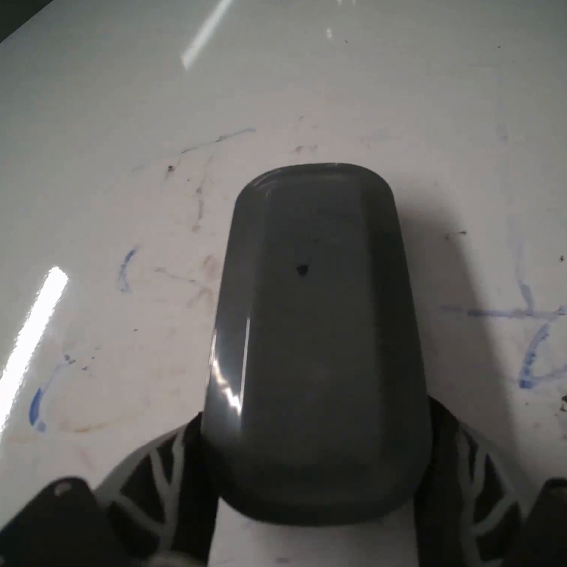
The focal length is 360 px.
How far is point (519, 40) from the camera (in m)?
0.219
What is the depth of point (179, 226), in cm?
16.6
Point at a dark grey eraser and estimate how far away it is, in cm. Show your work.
Location: (315, 344)
Edges: (210, 357), (418, 334)
Span in the image = √((418 − 210)² + (357 − 334)²) = 209 px
Real span ≈ 6.0 cm
Distance from the camera = focal length × real span ÷ span in the image = 360 × 6.0 ÷ 209 = 10.3 cm
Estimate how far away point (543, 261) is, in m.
0.135
